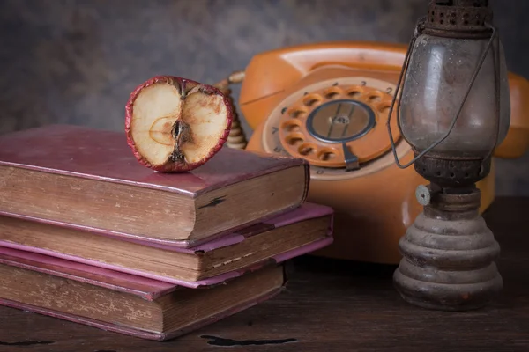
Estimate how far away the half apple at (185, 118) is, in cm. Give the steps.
Edges: (125, 122), (232, 122)
True size ≈ 7.0 cm
Size in pixels = 232 − 125 = 107 px
Focal length ≈ 1550 px
Depth = focal length × true size / size in pixels = 1550 × 7.0 / 107 = 101.4 cm
